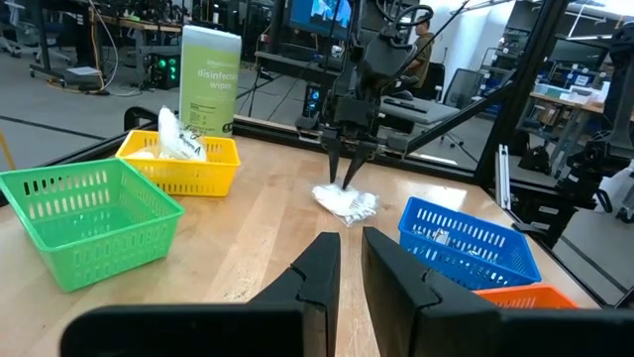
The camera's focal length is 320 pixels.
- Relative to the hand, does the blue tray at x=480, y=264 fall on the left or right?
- right
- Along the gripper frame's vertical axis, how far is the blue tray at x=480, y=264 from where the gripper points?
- 147 mm down
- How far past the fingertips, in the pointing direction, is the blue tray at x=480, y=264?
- 200 mm
